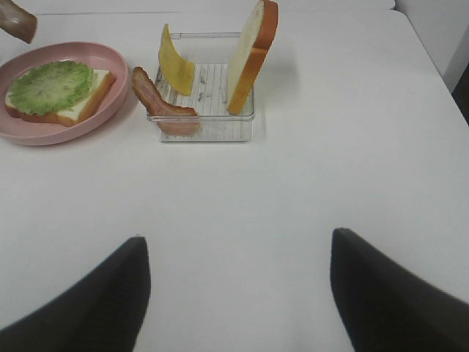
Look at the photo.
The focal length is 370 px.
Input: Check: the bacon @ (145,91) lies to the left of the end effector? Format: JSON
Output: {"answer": true}
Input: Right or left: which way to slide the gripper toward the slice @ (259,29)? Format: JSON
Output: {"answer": "right"}
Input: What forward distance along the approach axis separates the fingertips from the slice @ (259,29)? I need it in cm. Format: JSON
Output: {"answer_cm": 32.5}
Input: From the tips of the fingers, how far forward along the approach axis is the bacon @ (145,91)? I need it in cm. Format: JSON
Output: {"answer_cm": 33.8}
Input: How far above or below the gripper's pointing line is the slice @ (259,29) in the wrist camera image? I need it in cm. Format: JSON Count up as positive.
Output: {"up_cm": 6.5}
